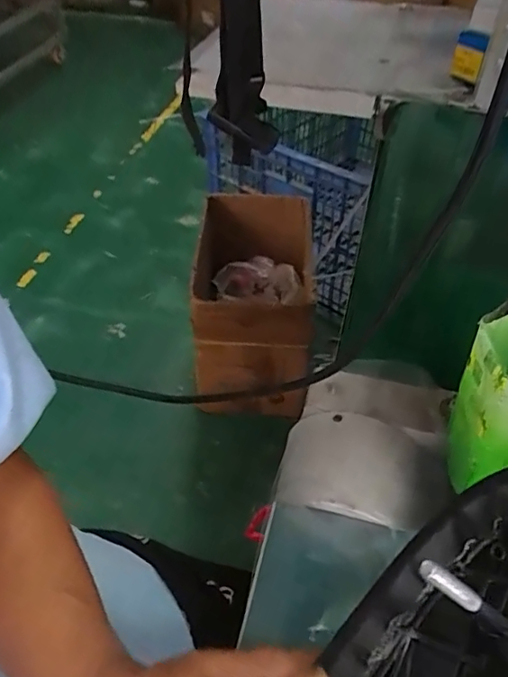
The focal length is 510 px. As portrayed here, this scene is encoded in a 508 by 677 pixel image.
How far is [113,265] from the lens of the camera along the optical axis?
177.3 cm

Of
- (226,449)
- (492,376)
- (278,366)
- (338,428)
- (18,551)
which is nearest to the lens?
(492,376)

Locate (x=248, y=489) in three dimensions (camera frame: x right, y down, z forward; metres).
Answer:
(-0.013, 0.343, 1.170)

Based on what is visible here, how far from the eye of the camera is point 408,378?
1.214 feet

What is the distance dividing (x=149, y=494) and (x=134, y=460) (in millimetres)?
92

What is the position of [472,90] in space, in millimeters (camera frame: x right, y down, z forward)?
(332, -377, 783)

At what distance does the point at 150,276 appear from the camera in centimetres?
168.7

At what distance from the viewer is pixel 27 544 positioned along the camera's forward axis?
0.27 metres

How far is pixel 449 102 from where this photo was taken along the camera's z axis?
2.626 ft

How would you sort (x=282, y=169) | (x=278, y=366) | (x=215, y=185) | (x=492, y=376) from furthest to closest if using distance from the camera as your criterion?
(x=215, y=185)
(x=282, y=169)
(x=278, y=366)
(x=492, y=376)

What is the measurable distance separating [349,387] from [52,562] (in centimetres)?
22.0

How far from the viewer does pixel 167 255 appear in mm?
1837

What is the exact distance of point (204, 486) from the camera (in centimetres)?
117.7

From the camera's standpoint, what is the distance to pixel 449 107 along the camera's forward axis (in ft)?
2.58

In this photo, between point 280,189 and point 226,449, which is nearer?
point 226,449

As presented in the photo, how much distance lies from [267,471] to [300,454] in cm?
85.2

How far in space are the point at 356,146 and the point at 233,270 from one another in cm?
131.4

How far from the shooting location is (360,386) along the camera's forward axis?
1.240 ft

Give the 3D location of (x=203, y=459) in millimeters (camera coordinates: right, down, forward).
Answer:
(-120, 285, 1212)

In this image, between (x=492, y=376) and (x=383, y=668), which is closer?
(x=383, y=668)

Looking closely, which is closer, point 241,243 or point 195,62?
point 195,62

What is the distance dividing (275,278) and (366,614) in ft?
3.73

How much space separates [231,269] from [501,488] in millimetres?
1082
